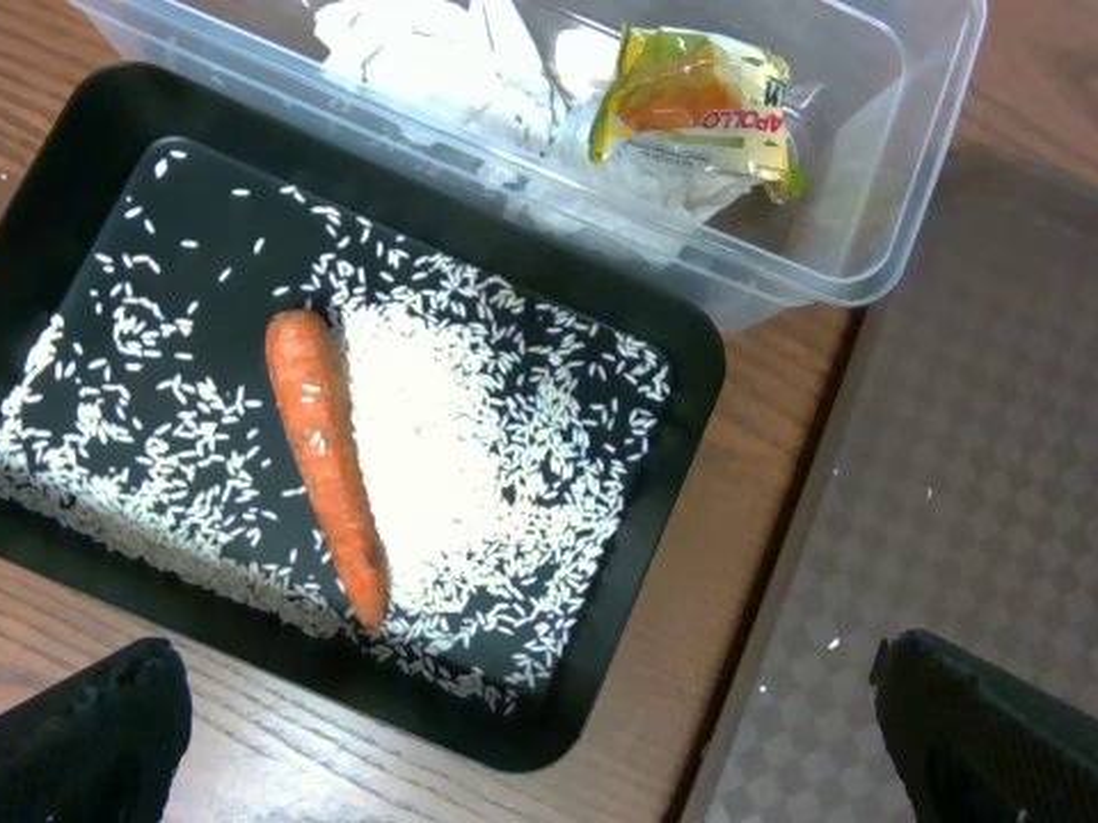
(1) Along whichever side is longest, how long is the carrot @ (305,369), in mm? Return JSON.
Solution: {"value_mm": 128}
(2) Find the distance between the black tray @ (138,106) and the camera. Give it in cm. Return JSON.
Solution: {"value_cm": 30.0}
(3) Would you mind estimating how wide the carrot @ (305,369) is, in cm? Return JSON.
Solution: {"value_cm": 2.2}
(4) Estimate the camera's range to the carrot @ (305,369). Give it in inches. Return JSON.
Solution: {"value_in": 11.2}
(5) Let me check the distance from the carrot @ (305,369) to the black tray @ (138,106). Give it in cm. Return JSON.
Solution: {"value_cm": 13.1}
